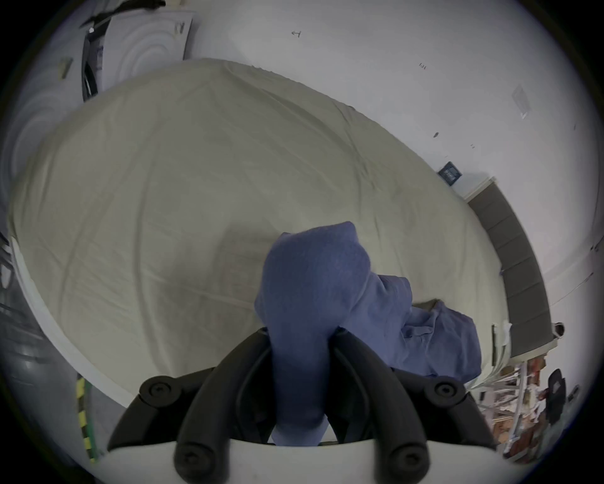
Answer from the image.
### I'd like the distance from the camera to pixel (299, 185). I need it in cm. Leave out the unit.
23.9

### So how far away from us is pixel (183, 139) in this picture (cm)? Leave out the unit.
20.0

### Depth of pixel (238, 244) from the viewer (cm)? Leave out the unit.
17.0

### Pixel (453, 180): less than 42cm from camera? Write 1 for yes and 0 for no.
0

